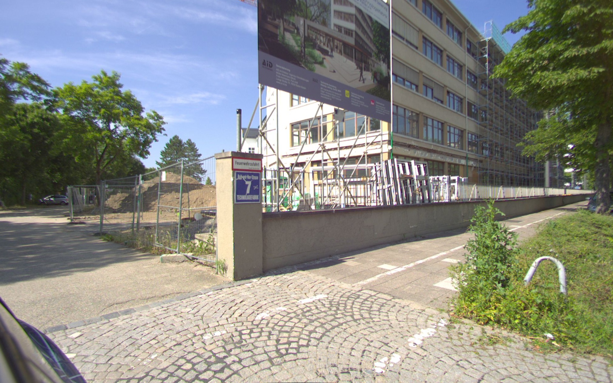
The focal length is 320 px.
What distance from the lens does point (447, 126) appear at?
114 feet

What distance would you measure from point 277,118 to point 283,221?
2.07m

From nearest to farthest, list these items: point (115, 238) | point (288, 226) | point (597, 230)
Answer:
1. point (288, 226)
2. point (597, 230)
3. point (115, 238)

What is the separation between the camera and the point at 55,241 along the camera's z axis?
1017 cm

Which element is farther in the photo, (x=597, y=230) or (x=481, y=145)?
(x=481, y=145)

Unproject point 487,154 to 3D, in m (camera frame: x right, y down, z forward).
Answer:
(27.34, -5.11, 46.98)

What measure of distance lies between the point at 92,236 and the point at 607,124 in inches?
701

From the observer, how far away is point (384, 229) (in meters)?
8.13

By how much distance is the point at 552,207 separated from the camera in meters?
26.8

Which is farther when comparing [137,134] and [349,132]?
[349,132]

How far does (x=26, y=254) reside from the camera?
745 centimetres

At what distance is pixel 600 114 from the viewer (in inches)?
412

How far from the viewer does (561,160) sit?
24.3m

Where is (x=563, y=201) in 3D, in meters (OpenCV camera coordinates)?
(26.35, 1.09, 31.99)

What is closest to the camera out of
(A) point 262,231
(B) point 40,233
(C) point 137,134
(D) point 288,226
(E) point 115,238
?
(A) point 262,231

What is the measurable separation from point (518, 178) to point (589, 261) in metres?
53.8

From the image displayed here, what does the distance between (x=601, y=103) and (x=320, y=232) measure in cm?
988

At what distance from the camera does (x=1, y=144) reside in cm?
2274

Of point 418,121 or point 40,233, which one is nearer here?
point 40,233

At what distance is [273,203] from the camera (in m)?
6.40

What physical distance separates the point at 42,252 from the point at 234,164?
20.8 ft

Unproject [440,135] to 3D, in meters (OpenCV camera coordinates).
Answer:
(14.93, -5.77, 34.32)

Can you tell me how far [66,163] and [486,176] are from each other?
5310 centimetres
